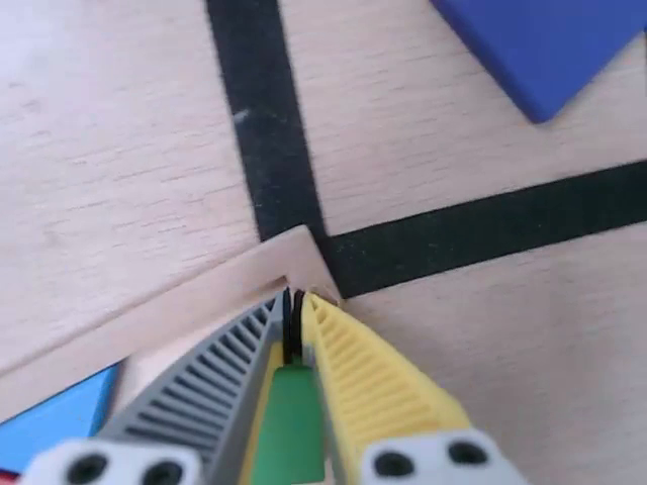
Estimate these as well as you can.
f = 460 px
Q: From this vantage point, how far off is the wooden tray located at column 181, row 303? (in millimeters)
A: 129 mm
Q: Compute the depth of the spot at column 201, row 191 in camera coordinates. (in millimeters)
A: 126 mm
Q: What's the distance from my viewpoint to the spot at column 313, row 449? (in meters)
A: 0.126 m
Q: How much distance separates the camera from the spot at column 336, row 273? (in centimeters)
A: 13.2 cm
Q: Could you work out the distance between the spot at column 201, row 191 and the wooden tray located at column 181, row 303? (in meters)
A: 0.032 m
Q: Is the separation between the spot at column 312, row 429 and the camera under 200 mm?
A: Yes
